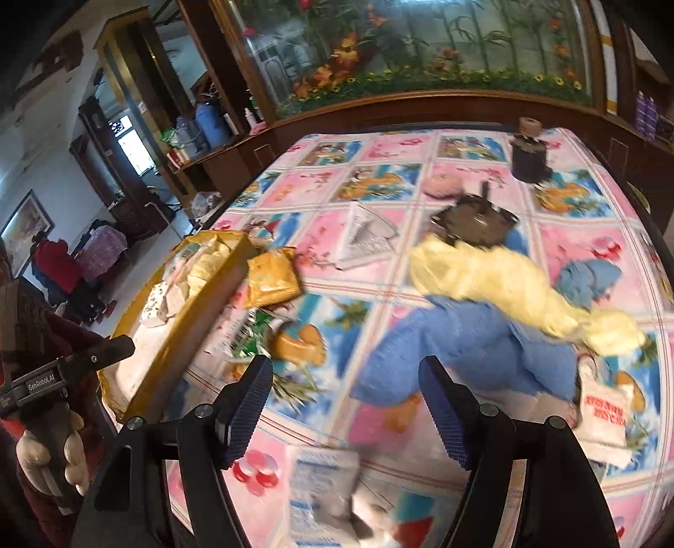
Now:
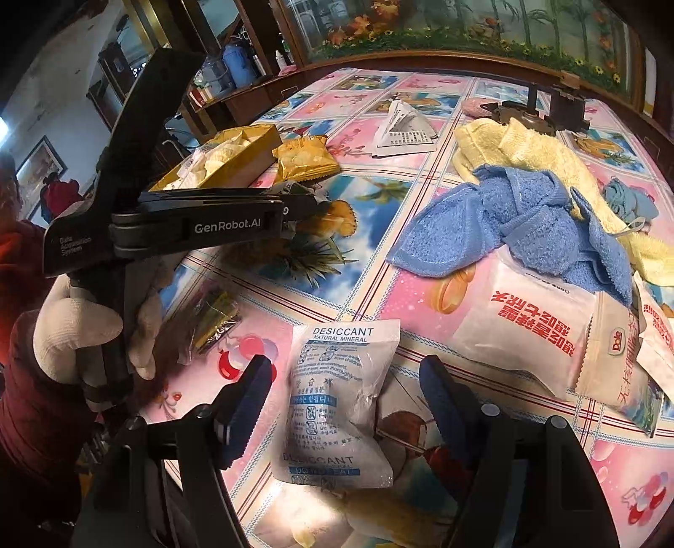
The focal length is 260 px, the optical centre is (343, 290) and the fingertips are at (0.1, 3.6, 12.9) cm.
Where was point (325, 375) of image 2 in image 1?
[310, 492]
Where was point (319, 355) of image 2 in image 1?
[305, 475]
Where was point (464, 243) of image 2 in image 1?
[414, 373]
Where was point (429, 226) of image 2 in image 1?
[386, 356]
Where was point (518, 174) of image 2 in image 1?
[458, 316]
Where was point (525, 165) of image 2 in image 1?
[469, 299]
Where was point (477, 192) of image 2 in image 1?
[426, 319]
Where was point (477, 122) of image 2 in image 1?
[427, 244]
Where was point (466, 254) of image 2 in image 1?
[415, 384]
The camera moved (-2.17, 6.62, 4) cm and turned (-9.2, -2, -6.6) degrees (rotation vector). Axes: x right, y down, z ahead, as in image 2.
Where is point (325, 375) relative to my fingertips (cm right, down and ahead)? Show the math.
In image 1: (310, 492)
Lens distortion: too large to triangulate
Estimated depth ≈ 10.5 cm
Right of the camera ≈ -0.8 cm
Down from the camera ≈ 3.6 cm
From the fingertips = (right, down, depth) - fingertips = (-0.8, 3.6, 10.5) - (0.1, 3.6, 12.9) = (-0.9, 0.0, -2.4) cm
Between the fingers? yes
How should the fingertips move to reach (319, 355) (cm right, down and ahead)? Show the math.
In image 1: (305, 475)
Lens distortion: too large to triangulate
Estimated depth ≈ 11.8 cm
Right of the camera = (x - centre x) * depth / focal length = (319 - 343) * 11.8 / 260 = -1.1 cm
Down from the camera = (y - centre y) * depth / focal length = (355 - 290) * 11.8 / 260 = 3.0 cm
From the fingertips = (right, down, depth) - fingertips = (-1.1, 3.0, 11.8) - (0.1, 3.6, 12.9) = (-1.2, -0.6, -1.1) cm
Between the fingers? yes
